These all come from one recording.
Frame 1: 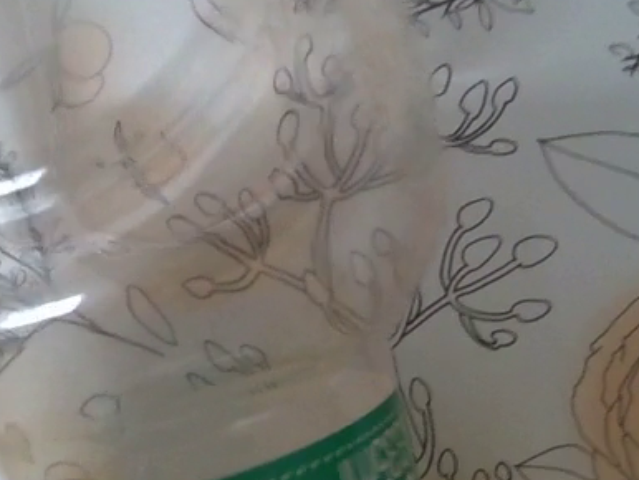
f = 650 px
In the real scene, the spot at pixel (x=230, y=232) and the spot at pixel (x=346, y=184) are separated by 1.8 cm, point to point.
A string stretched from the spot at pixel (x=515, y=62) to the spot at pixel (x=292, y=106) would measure 3.2 cm.
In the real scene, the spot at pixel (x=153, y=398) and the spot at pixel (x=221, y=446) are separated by 3.1 cm, point to point.
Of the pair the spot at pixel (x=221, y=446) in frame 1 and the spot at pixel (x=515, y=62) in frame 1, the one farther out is the spot at pixel (x=515, y=62) in frame 1.
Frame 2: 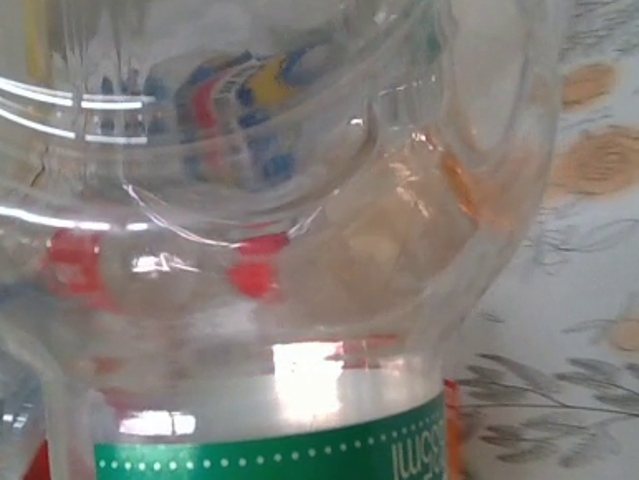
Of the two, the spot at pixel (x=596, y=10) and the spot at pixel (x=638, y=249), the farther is the spot at pixel (x=596, y=10).
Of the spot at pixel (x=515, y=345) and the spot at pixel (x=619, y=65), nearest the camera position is the spot at pixel (x=515, y=345).
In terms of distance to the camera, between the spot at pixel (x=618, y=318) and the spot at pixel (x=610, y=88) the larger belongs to the spot at pixel (x=610, y=88).
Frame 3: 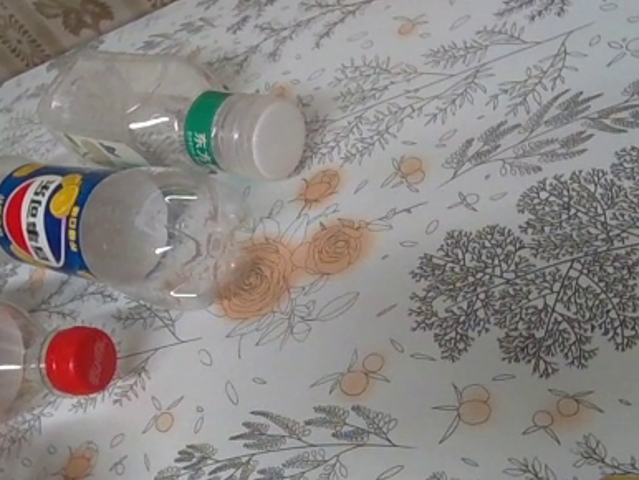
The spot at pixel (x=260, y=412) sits 26.4 cm from the camera.
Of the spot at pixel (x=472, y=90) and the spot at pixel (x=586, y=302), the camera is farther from the spot at pixel (x=472, y=90).
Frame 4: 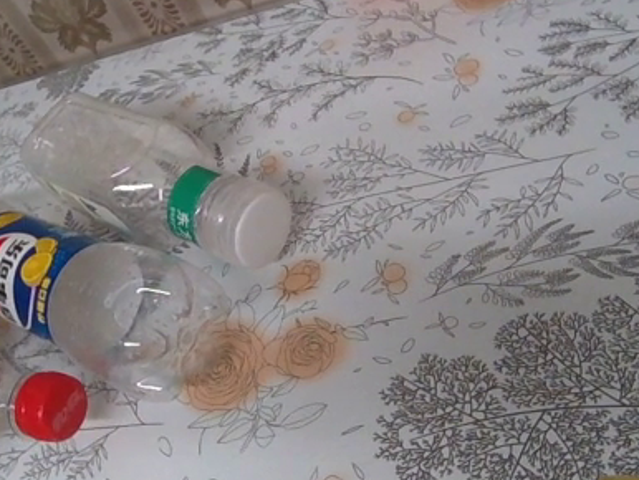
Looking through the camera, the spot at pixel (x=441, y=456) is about 24.4 cm away.
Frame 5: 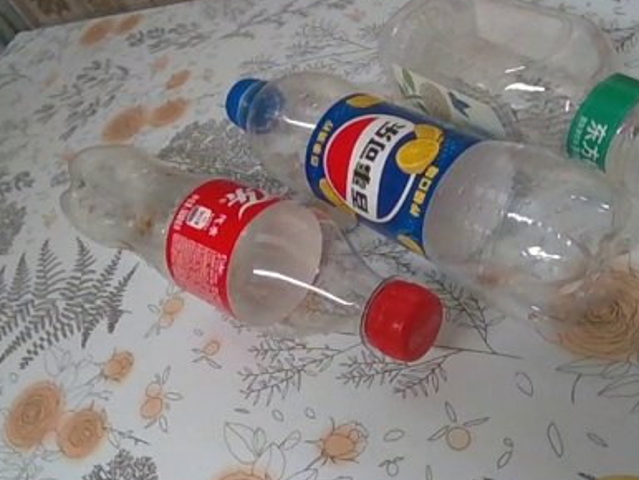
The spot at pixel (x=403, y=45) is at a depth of 33.4 cm.
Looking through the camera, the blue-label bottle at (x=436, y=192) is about 26.0 cm away.
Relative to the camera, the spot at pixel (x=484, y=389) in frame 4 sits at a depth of 25.4 cm.
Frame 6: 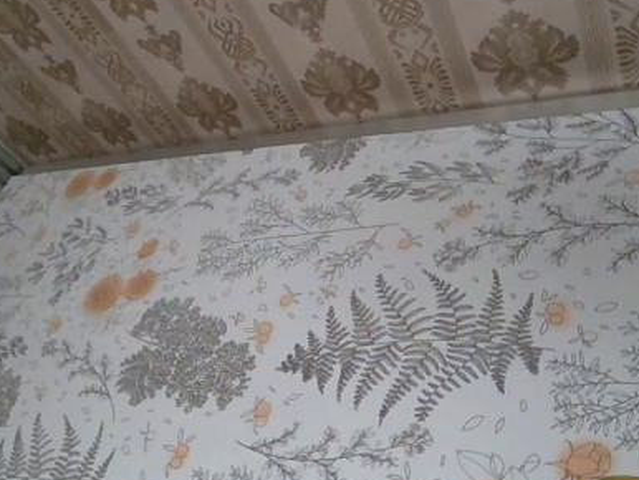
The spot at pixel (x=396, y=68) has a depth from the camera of 49.7 cm.
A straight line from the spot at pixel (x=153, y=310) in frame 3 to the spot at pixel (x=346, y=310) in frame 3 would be 10.7 cm long.
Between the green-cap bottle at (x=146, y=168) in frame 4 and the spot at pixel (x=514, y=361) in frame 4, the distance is 18.8 cm.
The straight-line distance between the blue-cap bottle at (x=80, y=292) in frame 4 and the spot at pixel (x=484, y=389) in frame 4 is 17.1 cm.
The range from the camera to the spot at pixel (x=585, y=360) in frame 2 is 20.6 cm.
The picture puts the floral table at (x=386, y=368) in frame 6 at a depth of 37.9 cm.
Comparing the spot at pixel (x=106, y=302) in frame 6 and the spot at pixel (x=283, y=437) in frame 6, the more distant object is the spot at pixel (x=106, y=302) in frame 6.
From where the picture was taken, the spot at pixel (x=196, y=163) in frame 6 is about 59.5 cm away.
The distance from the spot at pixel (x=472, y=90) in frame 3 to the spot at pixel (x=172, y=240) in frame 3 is 15.9 cm.
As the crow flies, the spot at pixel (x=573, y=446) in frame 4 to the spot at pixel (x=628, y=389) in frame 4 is 2.9 cm.
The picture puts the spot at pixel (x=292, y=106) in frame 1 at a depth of 9.6 cm.
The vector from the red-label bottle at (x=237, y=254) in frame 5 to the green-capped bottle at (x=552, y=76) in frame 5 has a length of 15.2 cm.
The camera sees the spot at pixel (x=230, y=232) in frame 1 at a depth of 9.5 cm.
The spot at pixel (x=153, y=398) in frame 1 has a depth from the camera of 9.1 cm.
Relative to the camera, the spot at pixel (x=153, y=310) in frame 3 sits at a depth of 32.3 cm.
